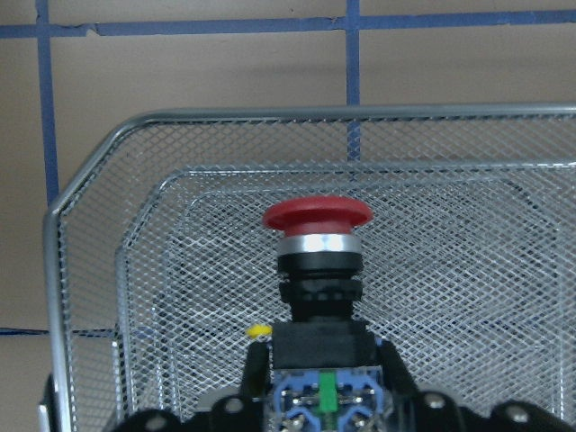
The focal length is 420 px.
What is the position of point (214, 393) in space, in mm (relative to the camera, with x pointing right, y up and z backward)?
(-35, -83, -195)

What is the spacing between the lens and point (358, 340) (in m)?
0.14

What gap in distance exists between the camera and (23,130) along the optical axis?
32.7 cm

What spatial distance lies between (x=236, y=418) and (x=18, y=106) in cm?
32.6

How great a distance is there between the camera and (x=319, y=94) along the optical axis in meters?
0.32

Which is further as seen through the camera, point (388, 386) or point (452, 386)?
point (452, 386)

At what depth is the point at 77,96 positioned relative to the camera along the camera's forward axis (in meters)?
0.32

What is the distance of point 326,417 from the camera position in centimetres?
13.6

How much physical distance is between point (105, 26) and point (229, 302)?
0.23 m

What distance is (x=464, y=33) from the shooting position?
0.32 m

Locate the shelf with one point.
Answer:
[505, 287]

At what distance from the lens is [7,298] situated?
33.8 cm

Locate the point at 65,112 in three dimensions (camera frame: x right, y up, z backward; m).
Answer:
(-0.175, 0.080, -0.326)

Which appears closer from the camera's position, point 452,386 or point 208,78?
point 452,386

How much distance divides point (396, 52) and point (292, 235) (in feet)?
0.71

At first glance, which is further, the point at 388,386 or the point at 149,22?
the point at 149,22

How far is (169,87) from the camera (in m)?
0.32

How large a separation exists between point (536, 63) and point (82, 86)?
0.35 m
